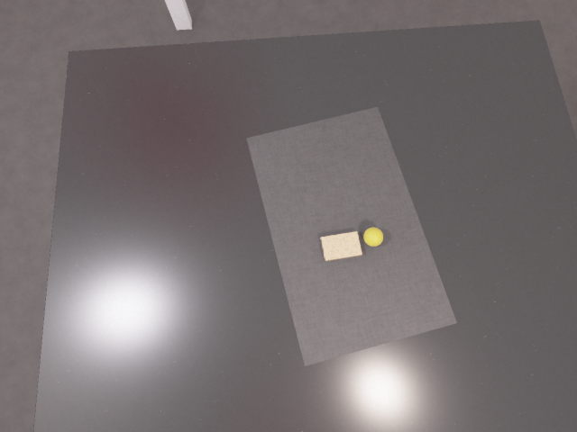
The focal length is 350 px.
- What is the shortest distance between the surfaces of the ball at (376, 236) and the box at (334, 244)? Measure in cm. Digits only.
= 1.0
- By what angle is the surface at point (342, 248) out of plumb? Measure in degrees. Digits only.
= 90
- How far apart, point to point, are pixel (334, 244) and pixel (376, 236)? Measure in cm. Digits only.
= 8.6
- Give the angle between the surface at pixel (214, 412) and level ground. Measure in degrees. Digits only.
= 0
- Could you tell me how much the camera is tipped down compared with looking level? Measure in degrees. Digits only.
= 76
